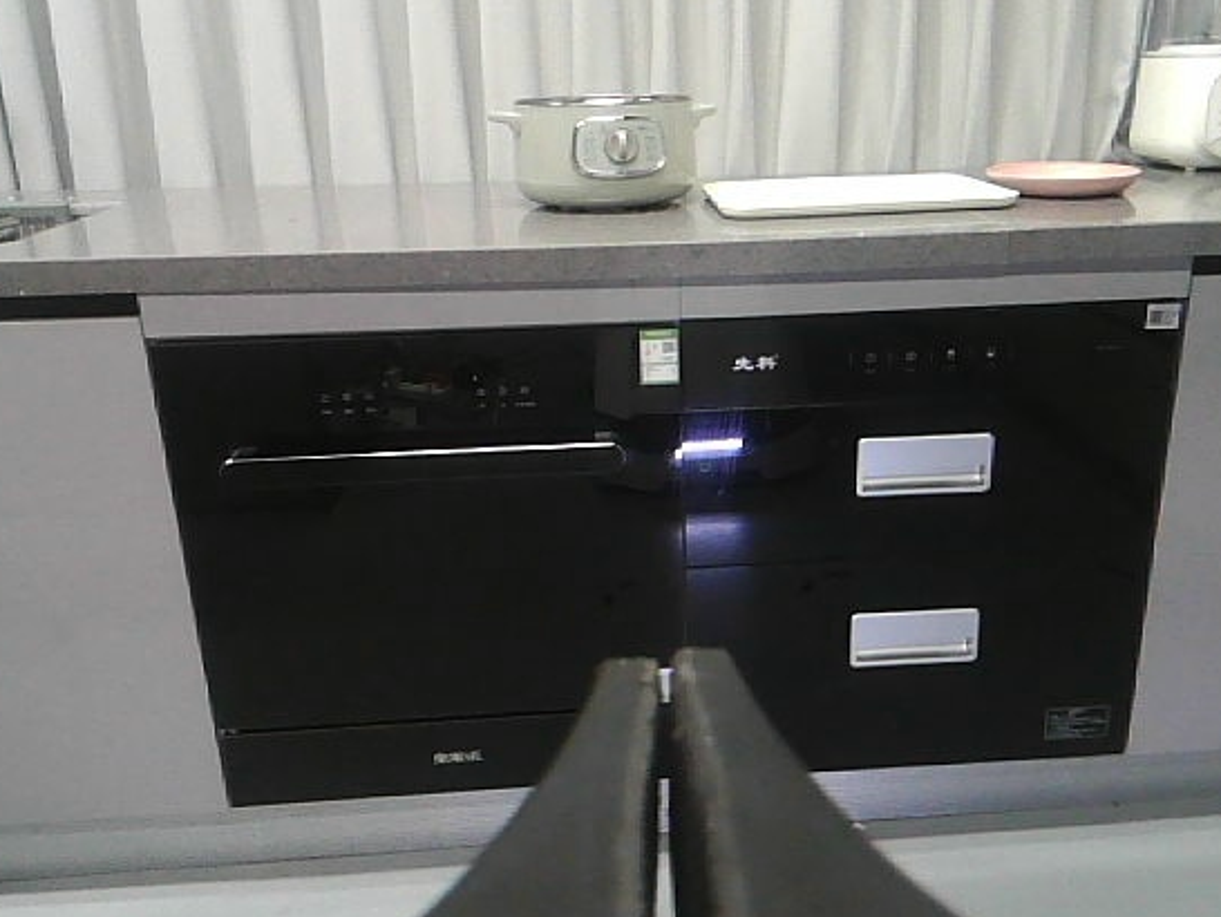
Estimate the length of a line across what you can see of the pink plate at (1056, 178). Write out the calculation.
True span ≈ 18.2 cm
Edges: (991, 178), (1132, 178)
Apparent span = 1132 − 991 = 141 px
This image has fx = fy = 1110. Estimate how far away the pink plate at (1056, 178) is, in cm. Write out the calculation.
Distance = focal length × true span ÷ apparent span = 1110 × 18.2 ÷ 141 = 143.3 cm
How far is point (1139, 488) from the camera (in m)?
1.350
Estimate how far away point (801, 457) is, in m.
1.287
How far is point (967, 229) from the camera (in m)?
1.227
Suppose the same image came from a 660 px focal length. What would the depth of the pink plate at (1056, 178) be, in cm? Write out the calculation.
Distance = focal length × true span ÷ apparent span = 660 × 18.2 ÷ 141 = 85.2 cm
